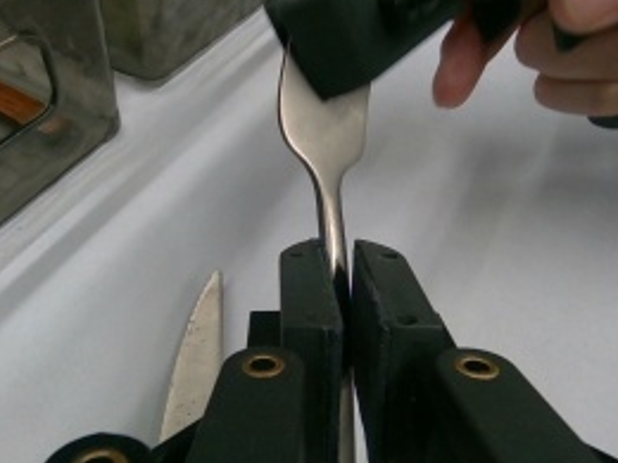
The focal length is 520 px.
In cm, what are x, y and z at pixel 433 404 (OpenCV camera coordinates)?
(1.6, 2.3, 6.7)

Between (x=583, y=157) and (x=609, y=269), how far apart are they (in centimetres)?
7.2

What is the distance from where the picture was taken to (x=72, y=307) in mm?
170

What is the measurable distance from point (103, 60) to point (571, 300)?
0.671 ft

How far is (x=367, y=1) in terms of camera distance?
96mm

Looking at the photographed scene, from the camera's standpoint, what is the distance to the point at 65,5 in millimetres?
171

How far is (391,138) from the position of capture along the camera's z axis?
0.828 feet

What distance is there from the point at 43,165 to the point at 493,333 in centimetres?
17.8

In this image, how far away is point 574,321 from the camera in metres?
0.197

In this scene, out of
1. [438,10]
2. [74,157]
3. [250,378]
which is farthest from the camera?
[74,157]

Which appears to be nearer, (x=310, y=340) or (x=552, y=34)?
(x=310, y=340)

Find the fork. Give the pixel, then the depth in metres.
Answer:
(326,146), 0.112 metres

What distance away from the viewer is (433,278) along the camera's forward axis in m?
0.200

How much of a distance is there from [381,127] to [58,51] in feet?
0.481

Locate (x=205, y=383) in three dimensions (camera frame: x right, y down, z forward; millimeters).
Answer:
(-31, 46, 154)

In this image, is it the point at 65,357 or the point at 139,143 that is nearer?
the point at 65,357

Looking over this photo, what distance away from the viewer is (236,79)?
26.6cm

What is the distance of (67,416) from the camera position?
0.482 ft
